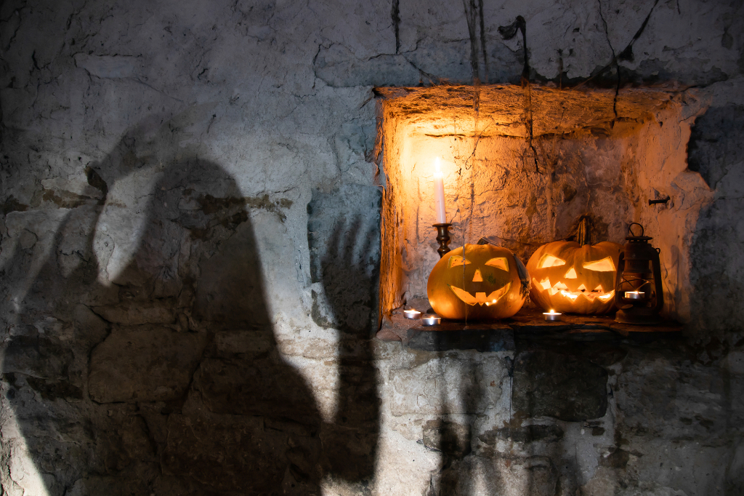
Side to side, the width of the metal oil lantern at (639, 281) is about ten centimetres.
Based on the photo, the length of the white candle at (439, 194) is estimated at seventeen centimetres.
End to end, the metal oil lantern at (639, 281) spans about twenty-two centimetres.
